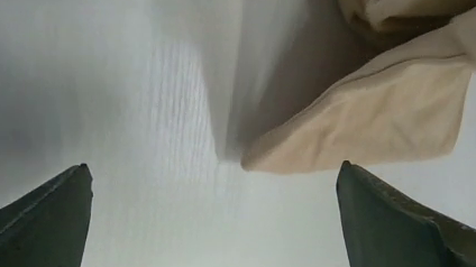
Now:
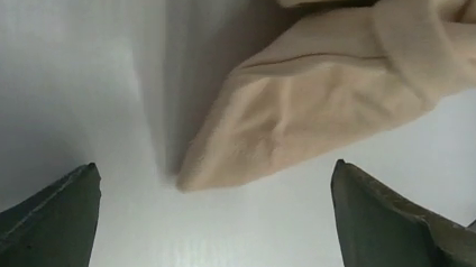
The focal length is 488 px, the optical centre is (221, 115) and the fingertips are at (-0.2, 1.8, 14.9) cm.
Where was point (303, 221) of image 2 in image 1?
[315, 237]
